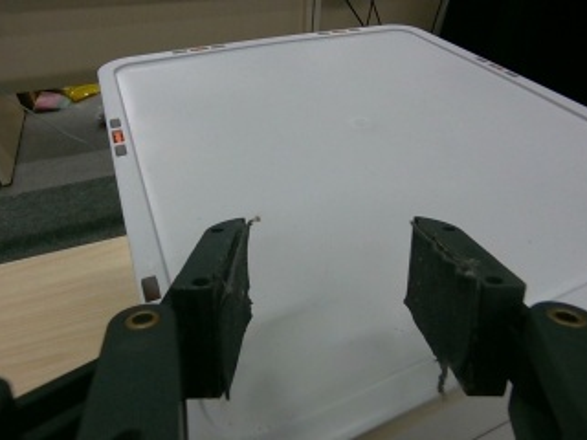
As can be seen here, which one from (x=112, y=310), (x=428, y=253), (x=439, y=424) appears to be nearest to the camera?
(x=428, y=253)

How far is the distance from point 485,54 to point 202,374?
1.354m

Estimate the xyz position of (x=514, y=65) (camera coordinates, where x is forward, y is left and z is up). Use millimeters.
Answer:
(1116, -629, 441)

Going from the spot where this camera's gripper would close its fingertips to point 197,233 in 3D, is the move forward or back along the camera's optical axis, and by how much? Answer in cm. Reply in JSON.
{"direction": "forward", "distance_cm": 3.5}

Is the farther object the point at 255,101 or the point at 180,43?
the point at 180,43

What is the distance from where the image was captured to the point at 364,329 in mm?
120

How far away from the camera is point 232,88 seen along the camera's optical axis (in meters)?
0.235

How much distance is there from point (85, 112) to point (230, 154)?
1.886 meters

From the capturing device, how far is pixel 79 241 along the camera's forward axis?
1214 mm

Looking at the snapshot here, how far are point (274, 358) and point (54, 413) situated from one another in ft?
0.198

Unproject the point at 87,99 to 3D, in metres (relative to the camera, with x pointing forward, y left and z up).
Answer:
(1.864, 0.964, 0.561)

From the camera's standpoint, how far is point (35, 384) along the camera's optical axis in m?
0.271

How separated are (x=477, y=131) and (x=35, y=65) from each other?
4.646 feet

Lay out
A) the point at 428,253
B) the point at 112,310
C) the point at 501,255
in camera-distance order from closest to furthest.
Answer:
the point at 428,253
the point at 501,255
the point at 112,310

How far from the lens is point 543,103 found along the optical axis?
0.730ft

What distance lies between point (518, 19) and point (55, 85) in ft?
4.556

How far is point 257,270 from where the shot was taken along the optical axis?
0.448ft

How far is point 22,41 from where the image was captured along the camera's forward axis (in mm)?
1169

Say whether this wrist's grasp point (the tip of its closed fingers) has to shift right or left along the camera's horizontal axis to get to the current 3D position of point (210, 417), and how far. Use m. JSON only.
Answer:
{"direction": "left", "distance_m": 0.029}

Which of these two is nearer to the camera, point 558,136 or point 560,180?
point 560,180

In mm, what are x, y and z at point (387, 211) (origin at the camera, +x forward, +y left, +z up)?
(159, -38, 3)

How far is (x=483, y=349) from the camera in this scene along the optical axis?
7.2cm

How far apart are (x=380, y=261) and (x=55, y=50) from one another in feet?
4.645

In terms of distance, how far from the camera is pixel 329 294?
0.425 feet

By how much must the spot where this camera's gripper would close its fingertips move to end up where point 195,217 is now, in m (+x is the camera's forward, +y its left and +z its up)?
(0.041, 0.049, 0.009)

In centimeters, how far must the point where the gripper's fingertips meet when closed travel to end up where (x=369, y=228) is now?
4.3

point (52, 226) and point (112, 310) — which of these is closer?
point (112, 310)
